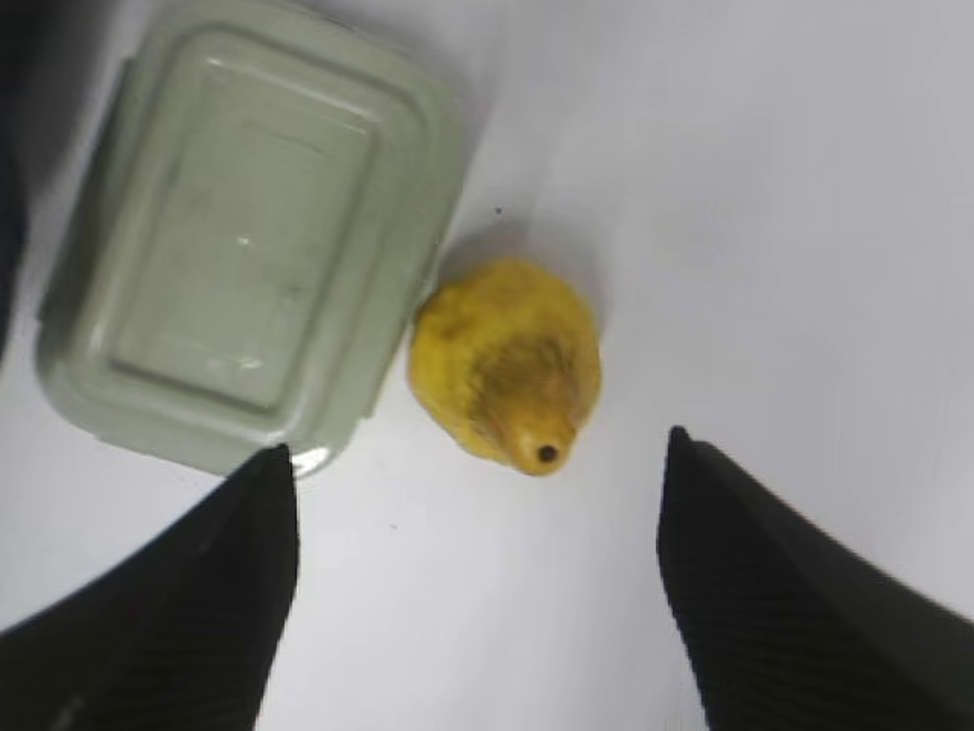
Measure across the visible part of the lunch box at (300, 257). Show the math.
Physical span ≈ 10.8 cm
Endpoints: (84, 181), (419, 300)
Apparent span = √((419 − 84)² + (300 − 181)²) = 356 px
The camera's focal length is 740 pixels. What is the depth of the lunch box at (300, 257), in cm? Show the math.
Distance from the camera = focal length × physical span ÷ apparent span = 740 × 10.8 ÷ 356 = 22.4 cm
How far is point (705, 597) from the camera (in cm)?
10.4
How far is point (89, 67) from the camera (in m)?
0.277
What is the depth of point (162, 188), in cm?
22.6
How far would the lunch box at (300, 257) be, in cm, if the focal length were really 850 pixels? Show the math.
Distance from the camera = focal length × physical span ÷ apparent span = 850 × 10.8 ÷ 356 = 25.8 cm
